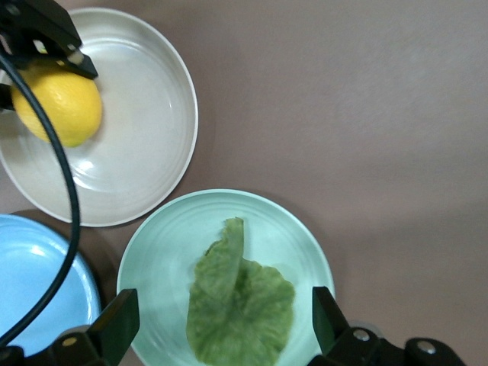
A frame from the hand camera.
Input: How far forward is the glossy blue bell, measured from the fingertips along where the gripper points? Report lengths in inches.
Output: Not found.
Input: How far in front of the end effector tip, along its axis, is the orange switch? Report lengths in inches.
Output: Orange switch not found.
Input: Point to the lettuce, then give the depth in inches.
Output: (239, 307), 10.8 inches
